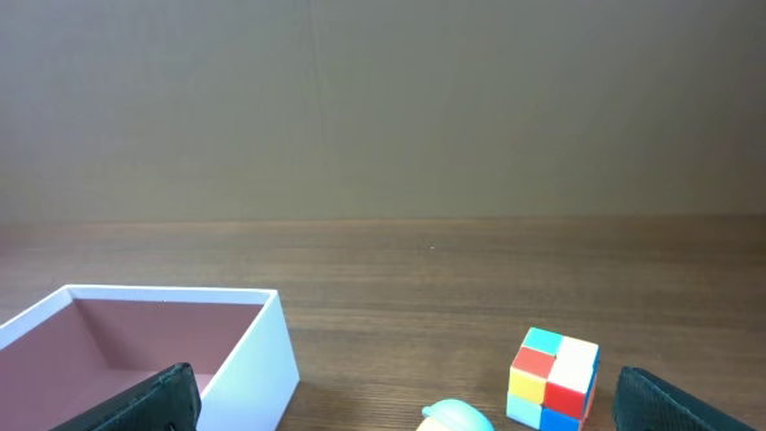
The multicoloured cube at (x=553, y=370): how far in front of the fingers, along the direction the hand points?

Roughly 14.3 centimetres.

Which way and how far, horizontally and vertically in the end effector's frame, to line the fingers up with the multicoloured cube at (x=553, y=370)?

9.4 centimetres to the right / 12.8 centimetres down.

